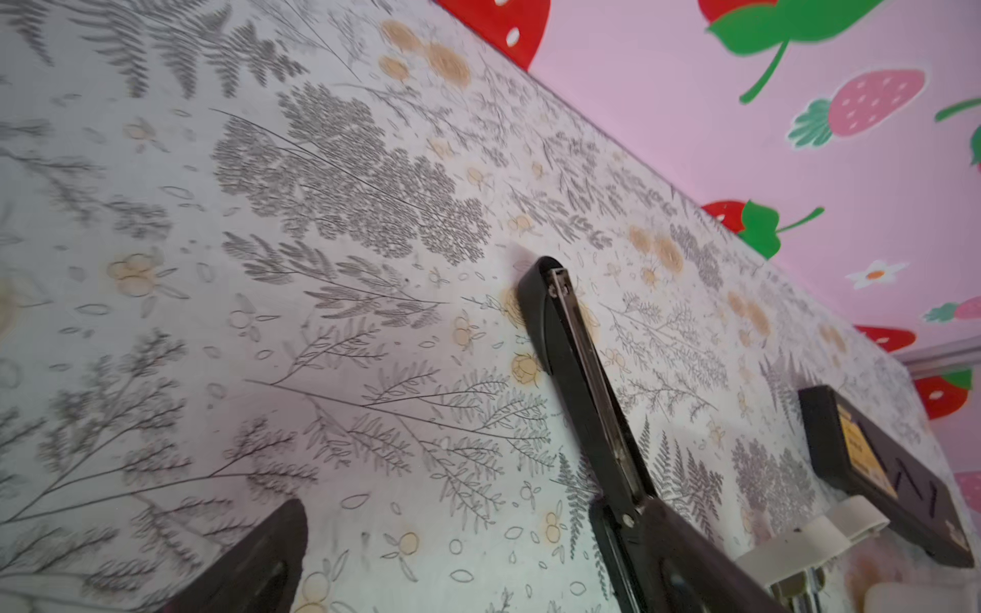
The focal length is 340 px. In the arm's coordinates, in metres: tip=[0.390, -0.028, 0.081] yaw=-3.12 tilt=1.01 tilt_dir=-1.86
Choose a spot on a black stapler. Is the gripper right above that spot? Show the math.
Black stapler: pixel (584, 399)
Going straight down, the gripper lands at: (400, 517)
Error right in the picture ≈ 0.092 m
Error up in the picture ≈ 0.053 m
Picture right, in the arm's axes = (cos(yaw), sin(yaw)) = (cos(-3.12), sin(-3.12)) = (-1.000, -0.022)
Picture up, in the arm's axes = (-sin(yaw), cos(yaw)) = (0.022, -1.000)
Move = error right × picture right + error up × picture up = 0.092 × (-1.000, -0.022) + 0.053 × (0.022, -1.000) = (-0.091, -0.055) m
Goal = tip + move = (0.390, -0.028) + (-0.091, -0.055) = (0.299, -0.083) m
Distance to move = √((-0.091)² + (-0.055)²) = 0.106 m
Lined up (within 0.02 m)? 0.106 ≥ 0.02, so no
